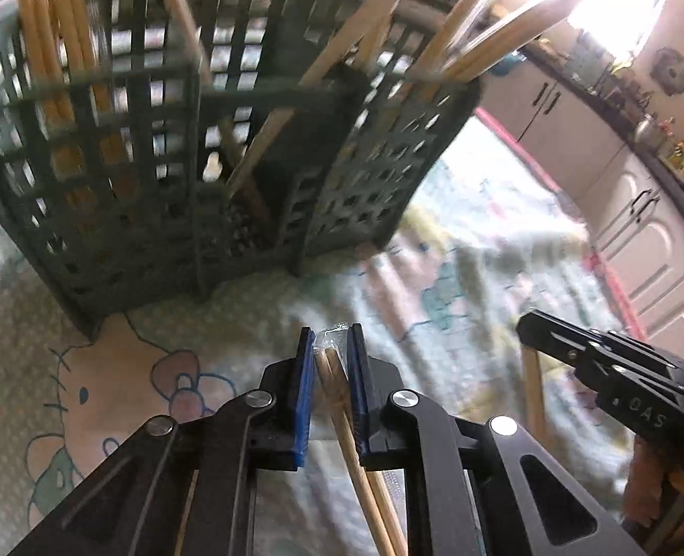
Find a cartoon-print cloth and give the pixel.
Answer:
(68, 426)

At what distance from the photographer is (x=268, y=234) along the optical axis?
0.133 m

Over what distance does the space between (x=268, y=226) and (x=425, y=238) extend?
107mm

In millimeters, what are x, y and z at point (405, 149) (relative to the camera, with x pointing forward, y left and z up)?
(123, -27, 53)

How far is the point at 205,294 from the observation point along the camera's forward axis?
0.428ft

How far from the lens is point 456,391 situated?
14.8 cm

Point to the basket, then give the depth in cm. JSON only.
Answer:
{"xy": [171, 167], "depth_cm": 7.4}

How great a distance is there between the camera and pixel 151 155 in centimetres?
6.7

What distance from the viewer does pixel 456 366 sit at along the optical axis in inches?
6.17

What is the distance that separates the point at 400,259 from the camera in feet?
0.598

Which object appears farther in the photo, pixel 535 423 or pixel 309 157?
pixel 535 423

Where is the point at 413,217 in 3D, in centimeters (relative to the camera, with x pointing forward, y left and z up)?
(20.6, -4.8, 3.9)

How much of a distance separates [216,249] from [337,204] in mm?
54

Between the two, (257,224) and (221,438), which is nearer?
(221,438)

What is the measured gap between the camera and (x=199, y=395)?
10.9 centimetres

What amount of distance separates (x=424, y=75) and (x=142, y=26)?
0.110m

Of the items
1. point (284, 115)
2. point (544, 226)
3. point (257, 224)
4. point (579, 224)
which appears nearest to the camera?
point (284, 115)

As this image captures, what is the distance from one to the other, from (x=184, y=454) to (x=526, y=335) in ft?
0.567

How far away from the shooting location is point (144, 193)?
0.075m
